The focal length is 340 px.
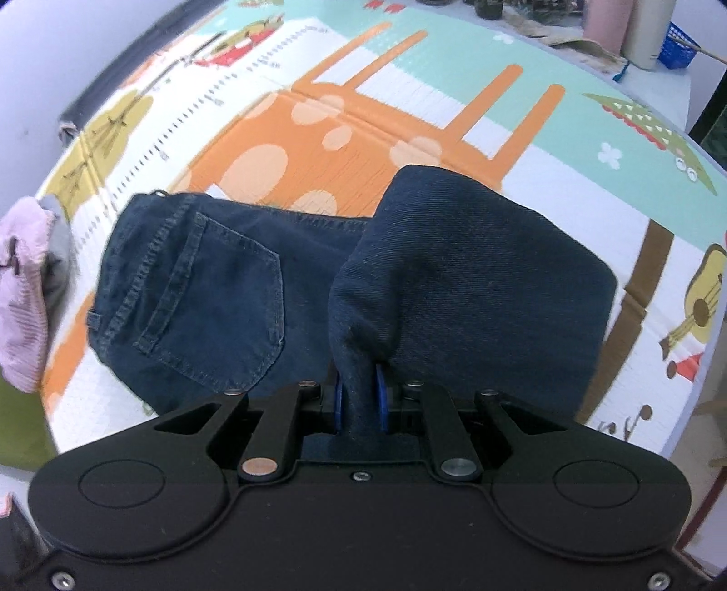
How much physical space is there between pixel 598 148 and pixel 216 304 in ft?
1.268

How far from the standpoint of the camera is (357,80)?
33.9 cm

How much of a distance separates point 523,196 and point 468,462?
25.8 centimetres

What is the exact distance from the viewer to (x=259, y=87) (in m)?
0.376

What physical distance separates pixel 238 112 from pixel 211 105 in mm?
67

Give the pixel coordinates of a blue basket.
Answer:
(677, 46)

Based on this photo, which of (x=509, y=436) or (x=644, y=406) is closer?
(x=509, y=436)

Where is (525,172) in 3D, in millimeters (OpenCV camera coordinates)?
(143, -110, 263)

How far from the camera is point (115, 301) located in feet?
0.842

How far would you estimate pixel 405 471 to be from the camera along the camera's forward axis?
0.058 meters

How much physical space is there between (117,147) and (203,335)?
17.70 inches

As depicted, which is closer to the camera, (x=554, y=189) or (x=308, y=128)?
(x=554, y=189)

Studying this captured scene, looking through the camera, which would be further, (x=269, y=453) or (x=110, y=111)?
(x=110, y=111)

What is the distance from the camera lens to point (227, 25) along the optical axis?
0.494 metres

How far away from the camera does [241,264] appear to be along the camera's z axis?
265 millimetres

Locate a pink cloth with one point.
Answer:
[22,295]

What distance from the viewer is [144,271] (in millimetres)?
262

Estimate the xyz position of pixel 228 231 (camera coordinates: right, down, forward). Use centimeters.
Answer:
(-11.5, -5.5, 27.1)

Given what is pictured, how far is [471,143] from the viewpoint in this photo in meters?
0.282

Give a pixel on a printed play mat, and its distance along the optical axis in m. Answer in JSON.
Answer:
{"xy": [410, 114], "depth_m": 0.307}
